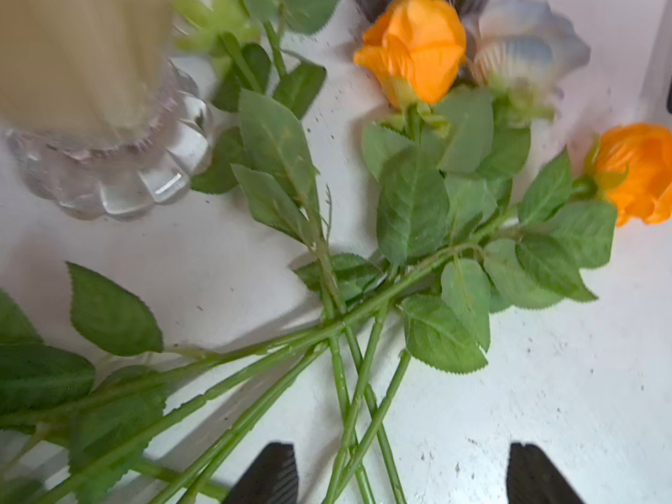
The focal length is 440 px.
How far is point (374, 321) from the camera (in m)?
0.240
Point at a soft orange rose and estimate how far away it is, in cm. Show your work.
Location: (411, 51)
Edges: (379, 18), (453, 82)
Apparent size = √((453 − 379)² + (82 − 18)²) = 98 px
Physical size ≈ 5.5 cm
Distance from the camera = focal length × physical size ÷ apparent size = 440 × 5.5 ÷ 98 = 24.7 cm
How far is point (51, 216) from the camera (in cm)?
21.2
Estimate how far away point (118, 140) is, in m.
0.189
